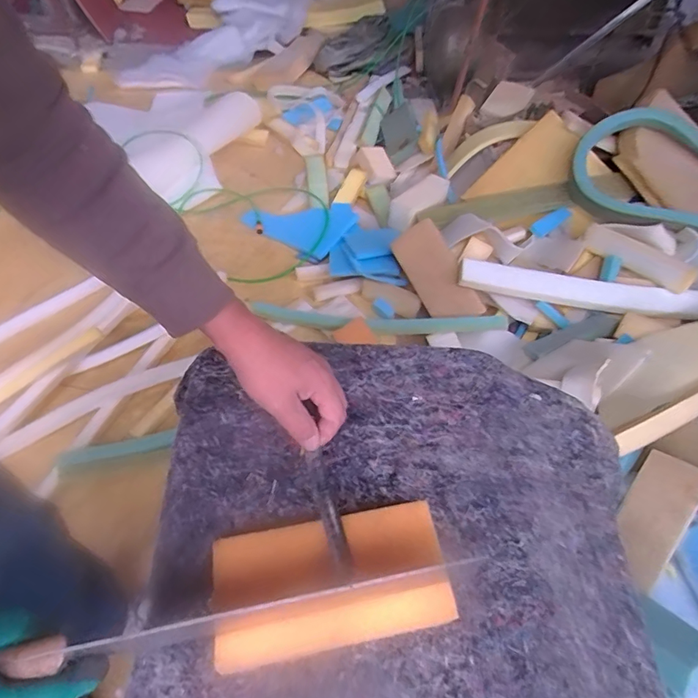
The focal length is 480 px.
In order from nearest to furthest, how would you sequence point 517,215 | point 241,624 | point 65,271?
point 241,624
point 517,215
point 65,271

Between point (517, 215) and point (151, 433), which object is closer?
point (151, 433)

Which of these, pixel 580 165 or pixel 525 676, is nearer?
pixel 525 676

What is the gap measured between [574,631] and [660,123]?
127.5 cm

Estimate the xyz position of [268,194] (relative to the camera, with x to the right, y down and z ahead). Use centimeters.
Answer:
(-33.2, -63.8, 198.5)

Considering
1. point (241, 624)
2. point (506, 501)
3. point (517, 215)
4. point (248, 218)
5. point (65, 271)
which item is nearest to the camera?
point (241, 624)

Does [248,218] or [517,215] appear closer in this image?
[517,215]

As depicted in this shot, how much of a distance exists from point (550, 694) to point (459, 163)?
1.837 m

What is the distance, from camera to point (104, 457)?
48.26 inches

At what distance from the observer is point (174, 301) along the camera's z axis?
428 millimetres

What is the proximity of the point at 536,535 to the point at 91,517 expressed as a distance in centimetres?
107.6

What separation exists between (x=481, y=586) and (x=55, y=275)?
85.68 inches

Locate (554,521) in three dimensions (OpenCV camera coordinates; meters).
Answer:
(0.208, 0.175, 0.487)

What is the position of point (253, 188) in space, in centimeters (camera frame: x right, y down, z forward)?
(-40.2, -67.4, 201.6)

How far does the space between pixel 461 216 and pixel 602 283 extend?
0.455m

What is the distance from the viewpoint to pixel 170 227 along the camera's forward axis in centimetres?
41.4

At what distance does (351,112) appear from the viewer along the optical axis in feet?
8.420

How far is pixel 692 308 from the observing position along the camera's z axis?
115.9cm

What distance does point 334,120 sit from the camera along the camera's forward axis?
2.427 meters

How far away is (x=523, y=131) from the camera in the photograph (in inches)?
62.40

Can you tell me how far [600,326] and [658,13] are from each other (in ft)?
3.141

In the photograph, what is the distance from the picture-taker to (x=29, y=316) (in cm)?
147.2

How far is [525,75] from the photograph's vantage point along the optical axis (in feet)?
6.804
